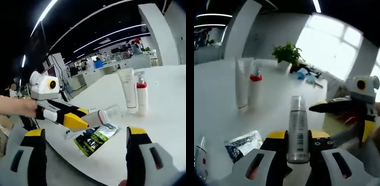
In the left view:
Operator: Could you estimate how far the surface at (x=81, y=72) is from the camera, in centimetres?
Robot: 364 cm
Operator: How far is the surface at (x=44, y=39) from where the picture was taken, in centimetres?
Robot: 42 cm
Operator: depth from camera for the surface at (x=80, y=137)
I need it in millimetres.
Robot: 288 mm
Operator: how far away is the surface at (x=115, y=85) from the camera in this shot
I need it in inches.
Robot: 28 in
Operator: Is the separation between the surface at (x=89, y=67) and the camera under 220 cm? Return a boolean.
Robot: false
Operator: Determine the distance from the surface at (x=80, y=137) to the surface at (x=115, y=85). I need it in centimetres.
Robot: 55 cm
